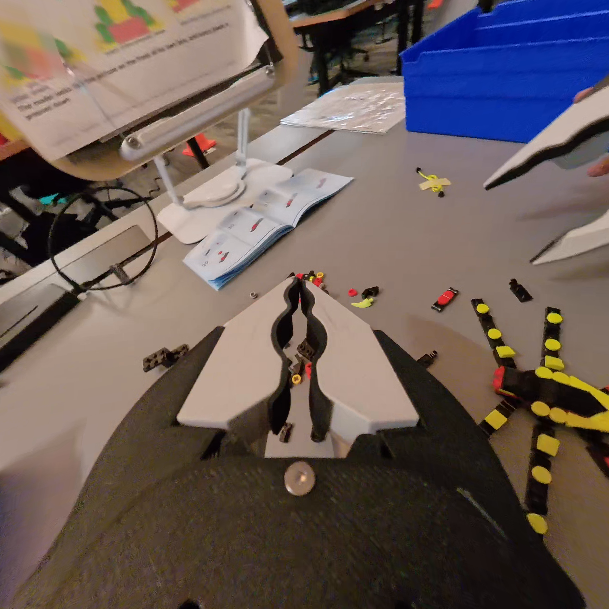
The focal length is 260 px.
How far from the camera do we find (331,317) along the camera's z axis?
10.1 centimetres

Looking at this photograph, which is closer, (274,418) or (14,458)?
(274,418)

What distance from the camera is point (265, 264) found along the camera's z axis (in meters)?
0.321

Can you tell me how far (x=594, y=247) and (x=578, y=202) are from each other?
0.509ft

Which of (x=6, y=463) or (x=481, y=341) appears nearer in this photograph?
(x=481, y=341)

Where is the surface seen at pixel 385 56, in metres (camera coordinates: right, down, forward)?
(1.023, -3.146, 3.239)

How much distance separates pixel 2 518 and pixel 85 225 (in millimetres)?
2047

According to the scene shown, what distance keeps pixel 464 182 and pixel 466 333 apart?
0.225 meters

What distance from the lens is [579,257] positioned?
0.225m

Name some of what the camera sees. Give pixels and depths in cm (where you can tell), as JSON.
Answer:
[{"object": "open booklet", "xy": [263, 224], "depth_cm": 34.6}, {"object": "yellow cord", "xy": [433, 183]}, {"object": "blue bin", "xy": [500, 75], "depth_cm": 30.9}, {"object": "bench", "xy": [379, 230], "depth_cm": 30.8}, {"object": "spider-like lego model", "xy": [553, 395], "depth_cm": 15.2}]

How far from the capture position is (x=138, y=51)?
0.262 m

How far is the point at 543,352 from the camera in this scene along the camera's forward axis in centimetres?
18.5

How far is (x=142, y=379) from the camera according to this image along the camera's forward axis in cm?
25.9

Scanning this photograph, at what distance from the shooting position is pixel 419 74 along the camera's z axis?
0.368m

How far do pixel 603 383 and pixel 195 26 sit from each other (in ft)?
1.610

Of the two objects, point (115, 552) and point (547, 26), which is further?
point (547, 26)

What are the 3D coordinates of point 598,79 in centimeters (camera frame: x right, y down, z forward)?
(30.0, -23.0, 26.0)

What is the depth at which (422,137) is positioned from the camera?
418mm
